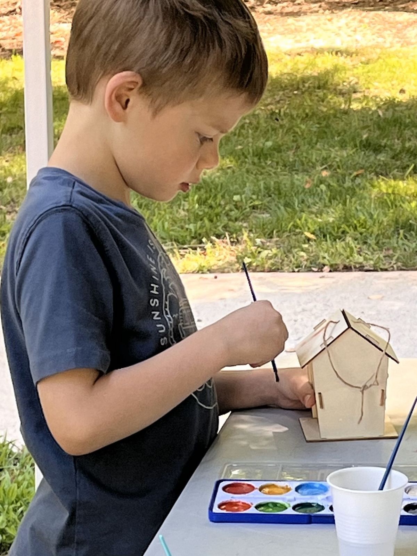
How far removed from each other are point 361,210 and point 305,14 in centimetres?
98

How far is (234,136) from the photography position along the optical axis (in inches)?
175

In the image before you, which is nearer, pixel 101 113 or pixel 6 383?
pixel 101 113

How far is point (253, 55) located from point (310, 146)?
333 cm

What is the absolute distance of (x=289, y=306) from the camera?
13.1 feet

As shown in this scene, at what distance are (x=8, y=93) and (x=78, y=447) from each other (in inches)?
122

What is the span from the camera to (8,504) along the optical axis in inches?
102

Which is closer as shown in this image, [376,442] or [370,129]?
[376,442]

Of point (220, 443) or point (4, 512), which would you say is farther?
point (4, 512)

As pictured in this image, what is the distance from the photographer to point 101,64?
1.14 metres

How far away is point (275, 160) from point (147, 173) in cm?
329

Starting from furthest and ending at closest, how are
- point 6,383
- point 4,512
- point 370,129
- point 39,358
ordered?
point 370,129 → point 6,383 → point 4,512 → point 39,358

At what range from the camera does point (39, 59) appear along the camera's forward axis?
6.16ft

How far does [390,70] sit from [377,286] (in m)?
1.14

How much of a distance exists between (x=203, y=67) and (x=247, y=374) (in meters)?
0.50

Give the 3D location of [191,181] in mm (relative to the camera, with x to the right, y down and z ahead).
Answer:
(-22, -125, 1244)

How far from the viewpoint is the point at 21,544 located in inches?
46.1

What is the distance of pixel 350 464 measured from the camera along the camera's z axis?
3.76 feet

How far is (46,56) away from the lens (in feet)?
6.18

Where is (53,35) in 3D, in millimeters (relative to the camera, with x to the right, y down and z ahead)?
(-664, -1038, 4086)

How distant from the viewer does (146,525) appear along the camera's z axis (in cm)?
114

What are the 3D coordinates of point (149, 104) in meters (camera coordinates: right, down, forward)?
(-0.07, -0.21, 1.14)

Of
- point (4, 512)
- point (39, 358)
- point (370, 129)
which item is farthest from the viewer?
point (370, 129)
